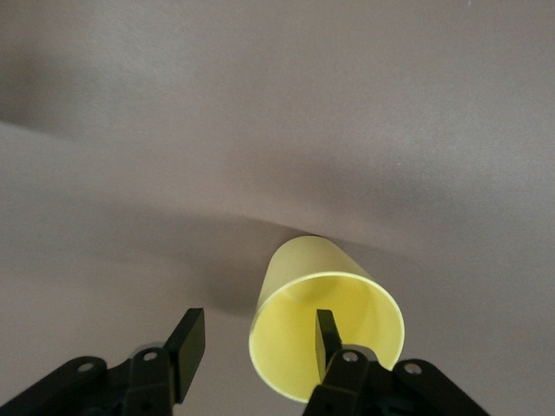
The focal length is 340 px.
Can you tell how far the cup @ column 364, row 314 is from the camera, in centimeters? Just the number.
20.1
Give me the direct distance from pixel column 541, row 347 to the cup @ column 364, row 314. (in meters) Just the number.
0.175
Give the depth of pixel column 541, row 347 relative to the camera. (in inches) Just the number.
10.3
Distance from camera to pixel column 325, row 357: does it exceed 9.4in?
no
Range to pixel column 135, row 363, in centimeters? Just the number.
11.0
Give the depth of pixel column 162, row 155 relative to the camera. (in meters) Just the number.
0.217
